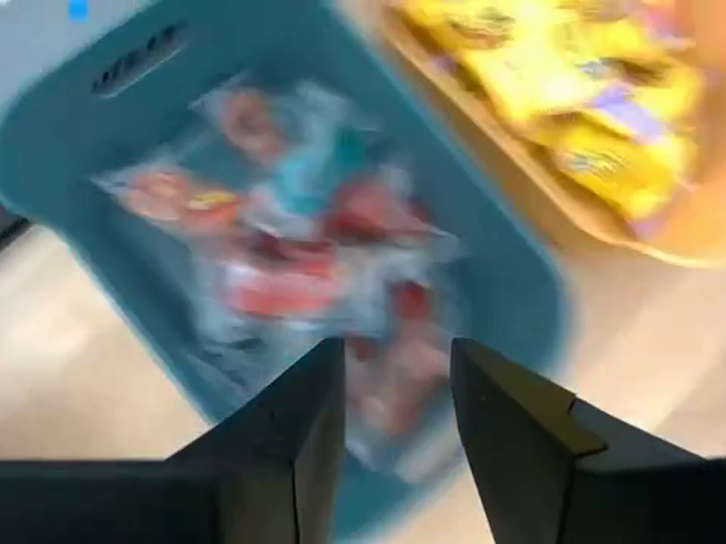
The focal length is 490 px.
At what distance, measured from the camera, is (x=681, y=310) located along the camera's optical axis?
0.266 m

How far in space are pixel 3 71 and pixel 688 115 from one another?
35.4cm

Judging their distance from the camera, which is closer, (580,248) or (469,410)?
(469,410)

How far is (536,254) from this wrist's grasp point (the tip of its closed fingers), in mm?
98

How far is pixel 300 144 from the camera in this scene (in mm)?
198

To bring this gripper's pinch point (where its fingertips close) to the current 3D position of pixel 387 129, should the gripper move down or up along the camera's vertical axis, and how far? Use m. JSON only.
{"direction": "up", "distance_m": 0.080}

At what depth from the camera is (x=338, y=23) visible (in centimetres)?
19.0

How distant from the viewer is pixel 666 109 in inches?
9.39

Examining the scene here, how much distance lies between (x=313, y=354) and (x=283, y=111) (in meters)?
0.183

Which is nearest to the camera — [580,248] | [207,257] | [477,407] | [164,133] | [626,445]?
[626,445]

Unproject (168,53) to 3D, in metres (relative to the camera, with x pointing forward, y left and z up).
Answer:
(0.203, 0.081, 0.091)

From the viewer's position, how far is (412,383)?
0.219m

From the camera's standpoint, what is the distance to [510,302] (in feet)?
0.697

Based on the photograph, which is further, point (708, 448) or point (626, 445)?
point (708, 448)

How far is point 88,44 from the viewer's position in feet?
0.581

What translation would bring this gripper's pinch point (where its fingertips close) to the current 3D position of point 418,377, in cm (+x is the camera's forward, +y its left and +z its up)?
(10.9, -1.5, -2.7)

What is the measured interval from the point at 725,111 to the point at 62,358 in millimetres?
365

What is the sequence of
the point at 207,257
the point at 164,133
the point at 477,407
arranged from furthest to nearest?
the point at 164,133, the point at 207,257, the point at 477,407

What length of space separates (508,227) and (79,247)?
0.170 metres

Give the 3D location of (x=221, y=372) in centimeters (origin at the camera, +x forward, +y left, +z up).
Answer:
(20.9, 6.1, -4.3)

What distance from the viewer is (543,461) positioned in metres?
0.067

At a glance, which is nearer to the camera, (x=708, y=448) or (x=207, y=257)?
(x=207, y=257)

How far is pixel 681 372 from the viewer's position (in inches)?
10.29

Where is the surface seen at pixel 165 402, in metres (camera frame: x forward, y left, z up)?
(0.239, 0.097, -0.064)

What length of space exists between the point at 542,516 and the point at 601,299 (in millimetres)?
221

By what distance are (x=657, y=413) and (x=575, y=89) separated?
173mm

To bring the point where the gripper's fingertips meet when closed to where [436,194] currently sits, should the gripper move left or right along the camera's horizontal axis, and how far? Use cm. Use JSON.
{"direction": "right", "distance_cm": 2.2}
